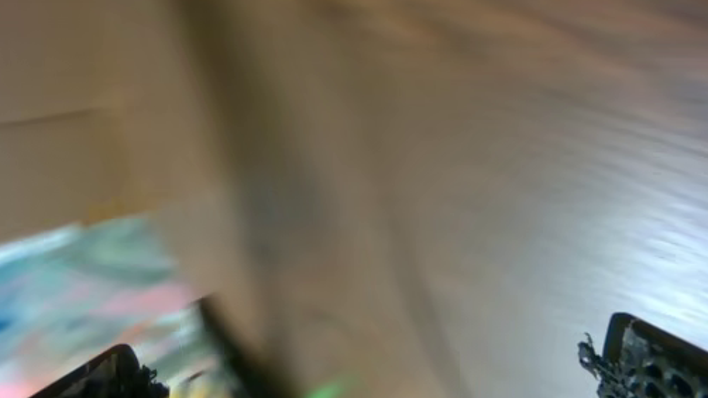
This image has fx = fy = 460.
- Is the surface at column 498, row 153 more distant from the camera than 3.9 inches? (Y/N)
- Y
- What's the length of the vector from the surface at column 485, row 102 to the surface at column 52, row 284? Round it.
- 37 inches
- Can you tell how far the surface at column 52, row 284 is from the camera? Round it.
- 34 inches
- Say the depth of the surface at column 426, row 373. Round it.
- 10 inches
